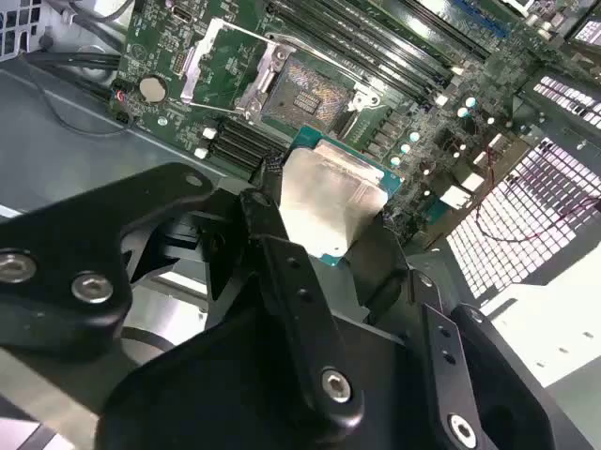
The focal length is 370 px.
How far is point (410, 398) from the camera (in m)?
0.074
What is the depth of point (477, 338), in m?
0.105
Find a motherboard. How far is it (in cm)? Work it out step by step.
Pixel: (411, 83)
Opposite edges: (120, 120), (513, 120)
Apparent size = 513 - 120 = 393 px
Actual size: about 32.7 cm
Depth = focal length * actual size / apparent size = 370 * 32.7 / 393 = 30.8 cm
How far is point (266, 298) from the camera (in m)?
0.079
